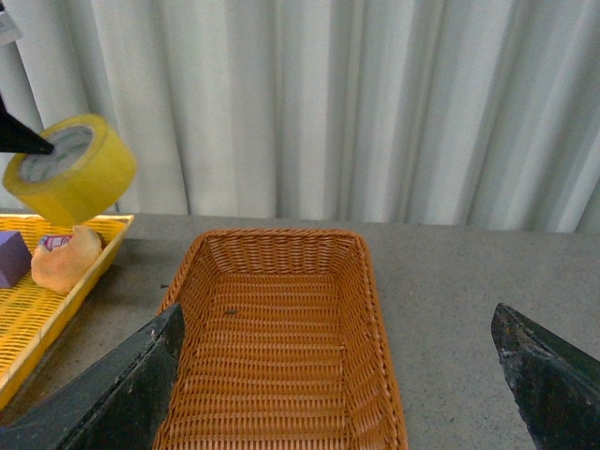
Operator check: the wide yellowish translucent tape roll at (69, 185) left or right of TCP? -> Left
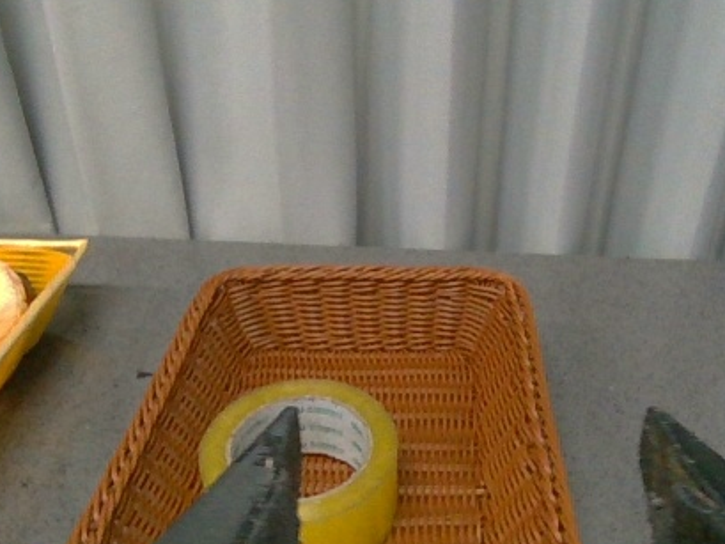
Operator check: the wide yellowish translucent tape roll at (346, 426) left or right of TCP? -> Left
